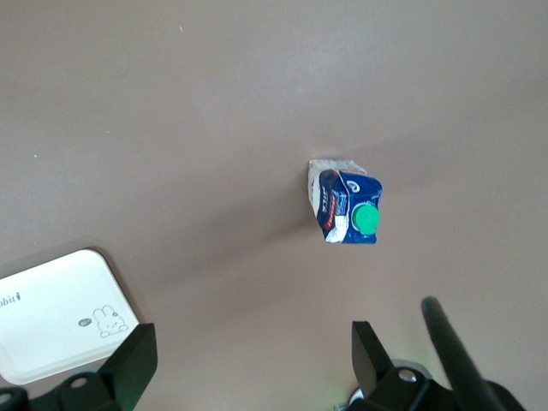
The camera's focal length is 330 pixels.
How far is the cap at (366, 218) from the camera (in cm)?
39.4
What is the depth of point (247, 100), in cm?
54.2
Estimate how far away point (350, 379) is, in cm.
69.4
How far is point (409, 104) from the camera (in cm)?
54.6
